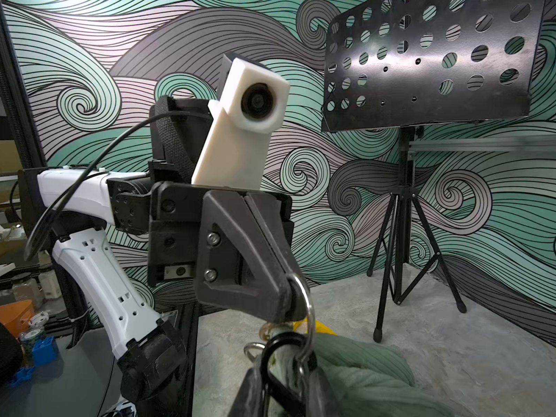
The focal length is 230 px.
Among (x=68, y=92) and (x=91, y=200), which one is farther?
(x=68, y=92)

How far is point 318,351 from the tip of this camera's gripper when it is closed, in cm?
3.5

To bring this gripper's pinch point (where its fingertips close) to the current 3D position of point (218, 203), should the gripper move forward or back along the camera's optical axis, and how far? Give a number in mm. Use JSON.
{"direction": "forward", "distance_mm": 34}

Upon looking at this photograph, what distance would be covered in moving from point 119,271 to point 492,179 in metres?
0.828

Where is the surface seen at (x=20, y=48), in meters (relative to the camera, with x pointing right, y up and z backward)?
(-0.542, 0.313, -0.499)

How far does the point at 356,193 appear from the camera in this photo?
762 millimetres

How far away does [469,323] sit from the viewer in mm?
524

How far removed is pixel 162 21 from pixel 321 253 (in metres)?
0.733

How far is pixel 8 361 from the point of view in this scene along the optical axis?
493mm

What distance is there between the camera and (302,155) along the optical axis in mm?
708

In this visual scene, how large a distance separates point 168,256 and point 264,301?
0.076 meters

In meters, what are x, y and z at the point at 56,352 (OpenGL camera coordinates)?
(-0.513, -0.310, -0.554)

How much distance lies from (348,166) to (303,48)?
1.121 feet

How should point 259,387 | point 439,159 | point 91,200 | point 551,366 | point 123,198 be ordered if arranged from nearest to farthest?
point 259,387 → point 123,198 → point 91,200 → point 551,366 → point 439,159

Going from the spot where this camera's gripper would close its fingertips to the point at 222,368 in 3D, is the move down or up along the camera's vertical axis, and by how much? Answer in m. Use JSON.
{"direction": "down", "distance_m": 0.256}

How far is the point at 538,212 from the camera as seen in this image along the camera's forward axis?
0.497m

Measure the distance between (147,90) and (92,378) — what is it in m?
0.605

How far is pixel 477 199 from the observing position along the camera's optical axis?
603 mm

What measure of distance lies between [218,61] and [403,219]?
0.599 metres

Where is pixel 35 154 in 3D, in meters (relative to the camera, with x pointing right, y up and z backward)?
(-0.549, 0.115, -0.538)

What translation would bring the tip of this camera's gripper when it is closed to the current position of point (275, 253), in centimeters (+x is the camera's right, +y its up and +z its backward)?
(-0.3, 2.9, -1.9)

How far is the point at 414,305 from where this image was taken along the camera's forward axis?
1.937ft

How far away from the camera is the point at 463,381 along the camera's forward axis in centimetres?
41.5

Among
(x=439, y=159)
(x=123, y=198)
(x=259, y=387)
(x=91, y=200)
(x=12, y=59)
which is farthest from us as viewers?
(x=439, y=159)

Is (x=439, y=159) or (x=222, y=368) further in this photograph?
(x=439, y=159)

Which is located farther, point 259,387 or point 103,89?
point 103,89

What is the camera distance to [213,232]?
13.6cm
